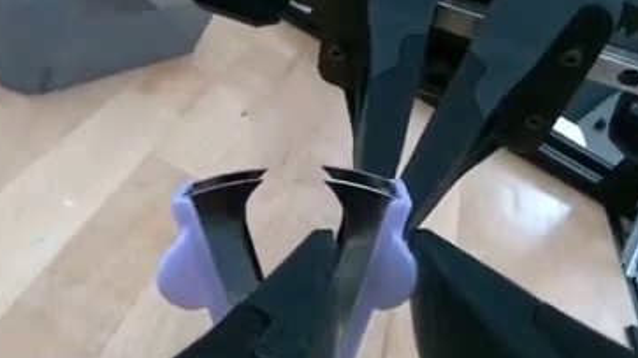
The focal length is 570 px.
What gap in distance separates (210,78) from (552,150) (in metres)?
0.394

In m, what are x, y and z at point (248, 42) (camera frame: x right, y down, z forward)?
(-0.067, -0.129, 0.534)

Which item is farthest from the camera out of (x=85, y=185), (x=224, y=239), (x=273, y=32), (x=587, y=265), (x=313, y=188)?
(x=273, y=32)

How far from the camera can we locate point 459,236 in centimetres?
46.9

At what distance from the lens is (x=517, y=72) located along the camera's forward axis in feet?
0.453

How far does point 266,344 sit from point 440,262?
3.5cm

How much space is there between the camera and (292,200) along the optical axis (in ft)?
1.328

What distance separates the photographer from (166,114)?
1.339ft

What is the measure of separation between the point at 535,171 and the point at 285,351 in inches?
23.85

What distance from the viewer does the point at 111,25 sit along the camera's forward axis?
0.363m

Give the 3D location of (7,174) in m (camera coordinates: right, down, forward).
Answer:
(-0.172, -0.003, 0.313)

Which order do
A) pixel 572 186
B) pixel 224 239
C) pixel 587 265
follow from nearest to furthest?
pixel 224 239 < pixel 587 265 < pixel 572 186

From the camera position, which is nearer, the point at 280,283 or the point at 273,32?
the point at 280,283

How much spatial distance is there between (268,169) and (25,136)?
0.161 m

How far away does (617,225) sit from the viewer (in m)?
0.614

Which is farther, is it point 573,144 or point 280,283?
point 573,144

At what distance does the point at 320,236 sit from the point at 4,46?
12.35 inches

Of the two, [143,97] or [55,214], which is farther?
[143,97]

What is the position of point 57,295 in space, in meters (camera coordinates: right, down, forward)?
(-0.128, 0.057, 0.279)

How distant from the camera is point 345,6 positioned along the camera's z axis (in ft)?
0.526

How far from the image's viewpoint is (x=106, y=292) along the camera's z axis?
29.2cm

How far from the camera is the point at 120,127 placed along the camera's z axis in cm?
37.9

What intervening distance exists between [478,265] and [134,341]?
0.768ft
